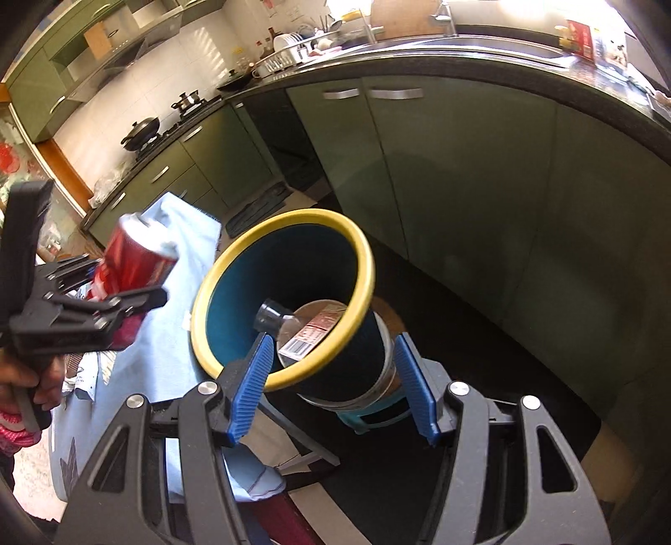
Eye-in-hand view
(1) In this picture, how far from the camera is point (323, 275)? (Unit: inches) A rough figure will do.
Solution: About 15 in.
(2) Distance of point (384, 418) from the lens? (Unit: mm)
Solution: About 630 mm.
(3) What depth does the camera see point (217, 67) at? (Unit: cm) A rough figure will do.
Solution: About 139 cm.
